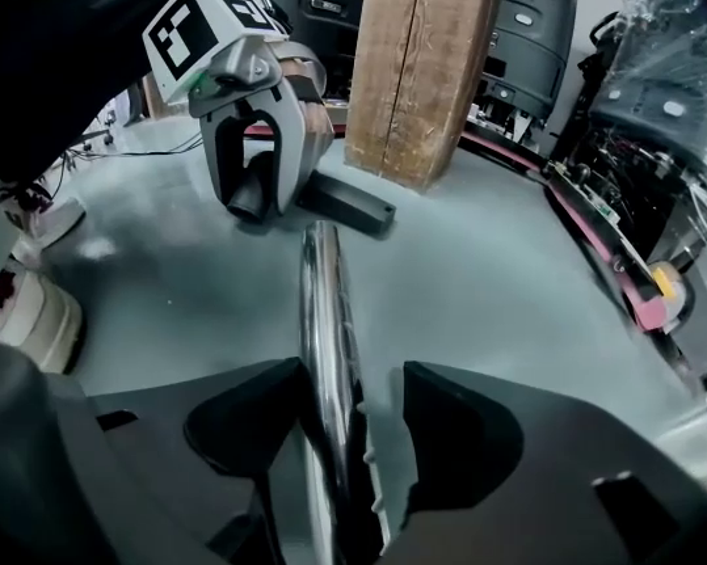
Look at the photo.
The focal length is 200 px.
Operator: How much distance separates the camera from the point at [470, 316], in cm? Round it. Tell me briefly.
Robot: Measured from the camera, the point at [470, 316] is 17 centimetres away.
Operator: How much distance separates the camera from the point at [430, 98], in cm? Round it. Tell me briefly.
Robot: Measured from the camera, the point at [430, 98] is 18 centimetres away.
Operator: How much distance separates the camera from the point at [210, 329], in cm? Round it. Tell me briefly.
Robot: Measured from the camera, the point at [210, 329] is 13 centimetres away.
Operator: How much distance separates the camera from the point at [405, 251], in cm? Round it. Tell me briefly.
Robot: Measured from the camera, the point at [405, 251] is 21 centimetres away.
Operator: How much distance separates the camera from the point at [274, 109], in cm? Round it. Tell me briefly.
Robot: Measured from the camera, the point at [274, 109] is 11 centimetres away.
